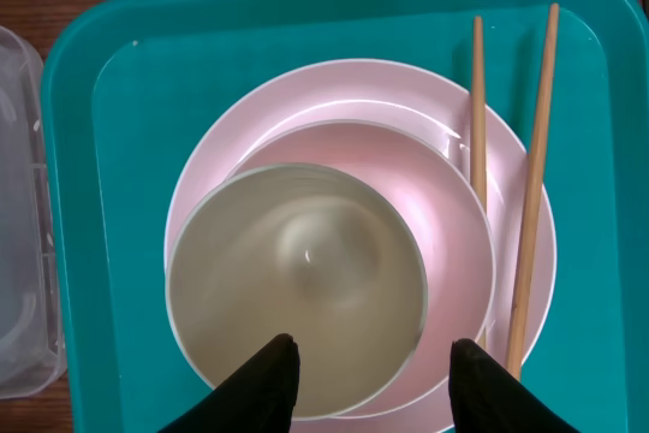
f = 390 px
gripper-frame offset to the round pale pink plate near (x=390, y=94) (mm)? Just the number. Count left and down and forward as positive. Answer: (-7, -43, 124)
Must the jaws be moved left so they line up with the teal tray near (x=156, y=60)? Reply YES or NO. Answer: YES
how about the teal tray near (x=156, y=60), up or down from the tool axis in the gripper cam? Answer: up
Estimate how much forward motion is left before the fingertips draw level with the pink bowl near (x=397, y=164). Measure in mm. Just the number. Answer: 95
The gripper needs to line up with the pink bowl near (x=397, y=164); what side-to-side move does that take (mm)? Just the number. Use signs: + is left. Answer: -10
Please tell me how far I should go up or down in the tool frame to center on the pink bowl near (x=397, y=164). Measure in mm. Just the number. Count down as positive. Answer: -17
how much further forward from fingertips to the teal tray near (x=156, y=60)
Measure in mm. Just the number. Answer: 147
